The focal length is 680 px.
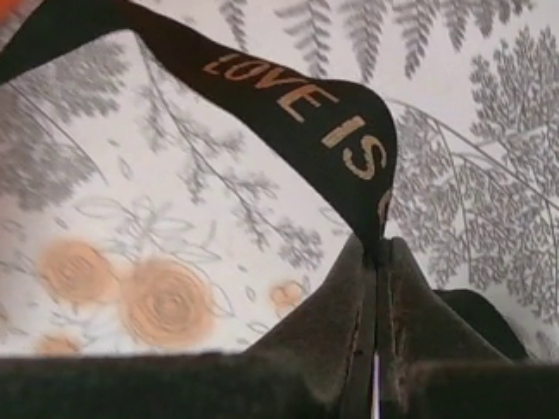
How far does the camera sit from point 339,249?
0.904ft

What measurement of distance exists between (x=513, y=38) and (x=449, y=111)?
36 millimetres

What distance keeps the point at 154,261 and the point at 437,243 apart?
4.63 inches

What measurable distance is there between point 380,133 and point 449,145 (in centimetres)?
12.7

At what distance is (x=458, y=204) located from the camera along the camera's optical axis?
0.260 m

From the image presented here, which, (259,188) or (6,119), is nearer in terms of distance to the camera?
(259,188)

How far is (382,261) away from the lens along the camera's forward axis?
0.404 feet

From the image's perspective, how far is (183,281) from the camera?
294mm

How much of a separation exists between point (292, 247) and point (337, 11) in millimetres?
96

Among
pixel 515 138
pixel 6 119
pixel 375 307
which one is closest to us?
pixel 375 307

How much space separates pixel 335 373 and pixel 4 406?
4.5 cm

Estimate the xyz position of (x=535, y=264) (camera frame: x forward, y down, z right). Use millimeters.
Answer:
(257, 22, 101)

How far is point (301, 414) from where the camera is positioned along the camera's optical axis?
0.139 feet

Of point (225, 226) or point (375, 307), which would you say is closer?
point (375, 307)

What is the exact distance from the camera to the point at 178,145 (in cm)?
28.3

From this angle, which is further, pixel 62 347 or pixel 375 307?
pixel 62 347

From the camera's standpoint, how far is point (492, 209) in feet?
0.844

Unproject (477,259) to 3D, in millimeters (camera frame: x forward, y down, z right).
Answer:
(263, 20, 78)

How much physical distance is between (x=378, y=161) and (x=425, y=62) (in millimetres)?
132

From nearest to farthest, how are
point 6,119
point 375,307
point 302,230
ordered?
point 375,307 < point 302,230 < point 6,119

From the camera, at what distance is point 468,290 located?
26.6cm

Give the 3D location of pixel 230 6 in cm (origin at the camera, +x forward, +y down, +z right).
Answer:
(26.6, -8.0, -1.9)

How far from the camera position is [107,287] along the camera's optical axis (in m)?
0.303
